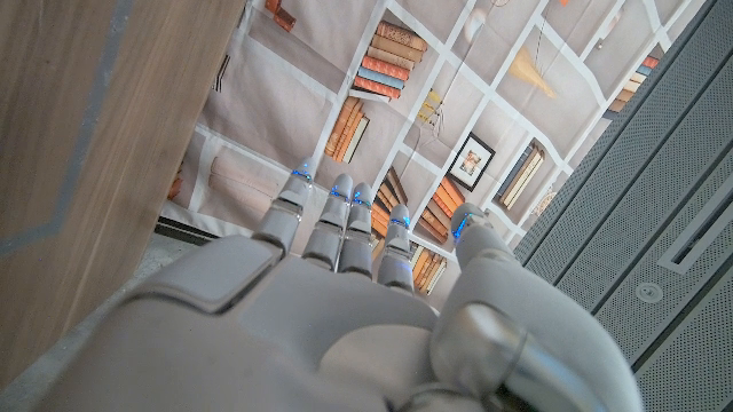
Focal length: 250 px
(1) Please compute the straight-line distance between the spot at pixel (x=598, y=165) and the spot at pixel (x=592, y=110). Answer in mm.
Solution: 958 millimetres
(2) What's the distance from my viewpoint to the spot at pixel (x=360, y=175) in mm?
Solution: 604 millimetres
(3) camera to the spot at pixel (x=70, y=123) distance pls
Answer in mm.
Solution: 230 millimetres
